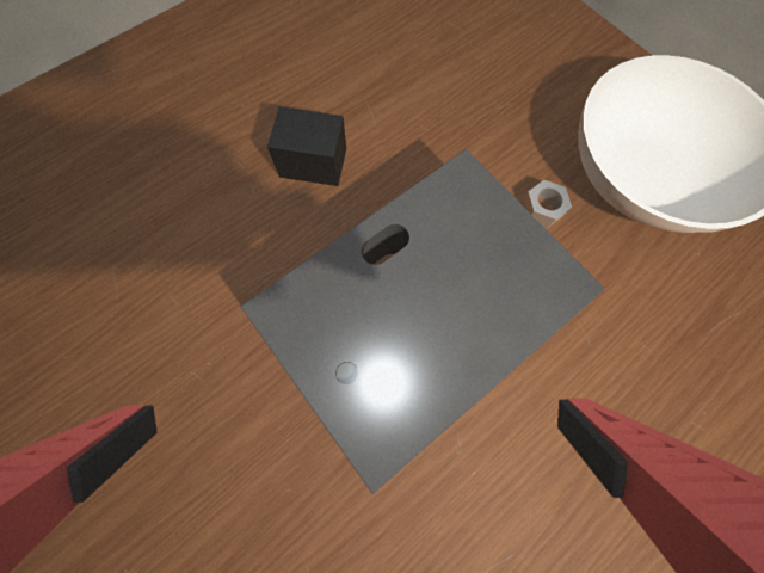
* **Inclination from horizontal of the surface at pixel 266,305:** 0 degrees
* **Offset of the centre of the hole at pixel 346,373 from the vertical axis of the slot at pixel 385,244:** 7 cm
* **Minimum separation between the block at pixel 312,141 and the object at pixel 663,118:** 15 cm
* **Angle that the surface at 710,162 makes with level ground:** 38 degrees
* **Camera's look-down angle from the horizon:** 73 degrees
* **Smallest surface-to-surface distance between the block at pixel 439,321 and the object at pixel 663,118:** 5 cm
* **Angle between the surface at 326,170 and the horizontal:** 90 degrees
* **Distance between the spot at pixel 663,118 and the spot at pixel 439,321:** 24 cm
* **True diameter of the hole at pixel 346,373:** 1 cm
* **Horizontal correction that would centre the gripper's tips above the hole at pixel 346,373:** 2 cm
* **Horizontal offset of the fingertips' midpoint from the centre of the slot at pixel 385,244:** 9 cm
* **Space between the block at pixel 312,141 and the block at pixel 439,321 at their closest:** 5 cm
